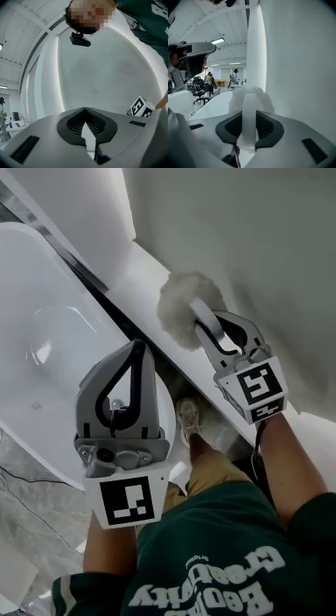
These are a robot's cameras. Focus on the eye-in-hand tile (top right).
[request] Guess how far the surface at (222, 61) is from the lens. I need it in m. Tell me briefly.
[reply] From the viewpoint of this photo, the surface at (222, 61) is 4.07 meters away.
[request] Guess how far the surface at (224, 43) is from the lens. I need it in m. Tell me briefly.
[reply] From the viewpoint of this photo, the surface at (224, 43) is 1.89 meters away.
[request] Guess how far the surface at (263, 76) is from the lens. I need it in m. Tell me briefly.
[reply] From the viewpoint of this photo, the surface at (263, 76) is 0.41 meters away.
[request] Guess how far the surface at (258, 56) is from the lens. I need it in m. Tell me briefly.
[reply] From the viewpoint of this photo, the surface at (258, 56) is 0.39 meters away.
[request] Guess how far the surface at (241, 73) is from the lens. I need it in m. Tell me briefly.
[reply] From the viewpoint of this photo, the surface at (241, 73) is 5.70 meters away.
[request] Guess how far the surface at (233, 49) is from the lens. I need it in m. Tell me briefly.
[reply] From the viewpoint of this photo, the surface at (233, 49) is 2.58 meters away.
